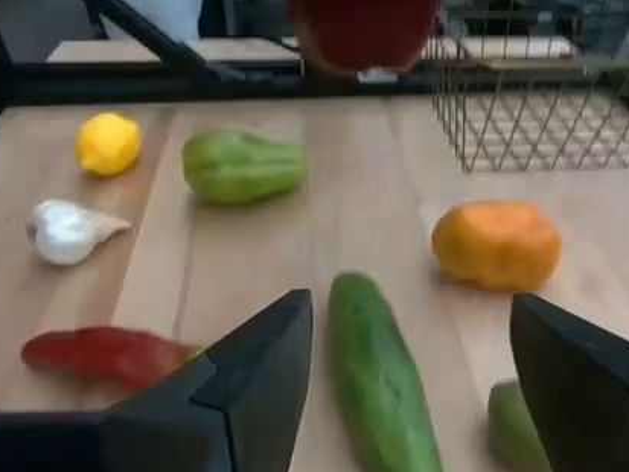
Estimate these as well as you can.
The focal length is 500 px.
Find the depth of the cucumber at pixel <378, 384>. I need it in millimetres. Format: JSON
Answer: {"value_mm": 264}
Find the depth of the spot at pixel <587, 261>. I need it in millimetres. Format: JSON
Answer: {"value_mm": 377}
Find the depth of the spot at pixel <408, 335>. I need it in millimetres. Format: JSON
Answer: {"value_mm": 333}
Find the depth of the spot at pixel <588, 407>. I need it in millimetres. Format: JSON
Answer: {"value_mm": 72}
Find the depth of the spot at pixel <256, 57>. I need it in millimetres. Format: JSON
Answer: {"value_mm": 651}
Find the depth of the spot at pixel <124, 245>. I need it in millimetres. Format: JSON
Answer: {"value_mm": 407}
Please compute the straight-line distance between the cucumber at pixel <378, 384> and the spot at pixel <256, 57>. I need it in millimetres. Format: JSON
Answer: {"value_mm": 509}
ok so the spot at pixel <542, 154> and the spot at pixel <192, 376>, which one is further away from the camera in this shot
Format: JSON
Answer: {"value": "spot at pixel <542, 154>"}
